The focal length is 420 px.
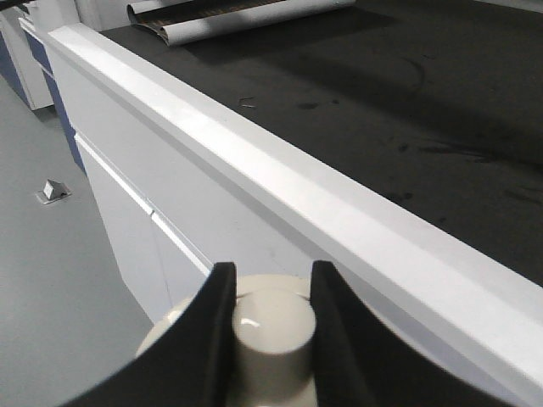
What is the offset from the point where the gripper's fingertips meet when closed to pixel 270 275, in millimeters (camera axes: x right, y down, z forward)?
(0, -4, 4)

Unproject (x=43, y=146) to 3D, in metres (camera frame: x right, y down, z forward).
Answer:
(-1.128, -0.214, 2.126)

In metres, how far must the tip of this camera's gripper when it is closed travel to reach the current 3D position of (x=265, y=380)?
0.03

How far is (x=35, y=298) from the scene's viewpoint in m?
1.35

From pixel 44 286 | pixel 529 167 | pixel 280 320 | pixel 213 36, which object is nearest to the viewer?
pixel 280 320

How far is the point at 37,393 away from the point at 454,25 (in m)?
1.29

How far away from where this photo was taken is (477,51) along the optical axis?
25.88 inches

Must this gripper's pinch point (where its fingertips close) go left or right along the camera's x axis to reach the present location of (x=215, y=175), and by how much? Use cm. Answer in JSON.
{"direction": "left", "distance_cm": 5.6}

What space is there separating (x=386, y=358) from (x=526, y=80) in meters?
0.60

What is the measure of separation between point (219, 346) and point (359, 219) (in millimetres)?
237

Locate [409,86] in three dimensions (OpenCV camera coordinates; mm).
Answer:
(180, -133, 554)

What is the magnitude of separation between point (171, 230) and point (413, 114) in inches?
14.73

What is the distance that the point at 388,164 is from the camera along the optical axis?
406 millimetres

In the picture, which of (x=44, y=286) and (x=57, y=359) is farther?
(x=44, y=286)

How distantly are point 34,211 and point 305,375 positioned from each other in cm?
186.8

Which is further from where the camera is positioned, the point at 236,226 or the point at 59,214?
the point at 59,214

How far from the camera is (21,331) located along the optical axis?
1253 mm

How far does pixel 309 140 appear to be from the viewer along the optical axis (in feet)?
1.47

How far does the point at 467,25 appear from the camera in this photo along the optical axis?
2.531ft

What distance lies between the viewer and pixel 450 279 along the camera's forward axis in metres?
0.26

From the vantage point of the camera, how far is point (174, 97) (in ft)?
1.66

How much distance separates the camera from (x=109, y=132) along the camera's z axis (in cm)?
69.3

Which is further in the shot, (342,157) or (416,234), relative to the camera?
(342,157)

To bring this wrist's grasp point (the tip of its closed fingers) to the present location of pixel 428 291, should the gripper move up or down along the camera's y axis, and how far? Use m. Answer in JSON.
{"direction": "down", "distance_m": 0.031}

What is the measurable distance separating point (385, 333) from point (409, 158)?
35.5cm

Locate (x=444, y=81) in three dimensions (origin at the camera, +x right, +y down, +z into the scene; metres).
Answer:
(0.229, -0.143, 0.565)

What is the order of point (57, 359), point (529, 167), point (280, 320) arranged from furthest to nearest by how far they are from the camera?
point (57, 359)
point (529, 167)
point (280, 320)
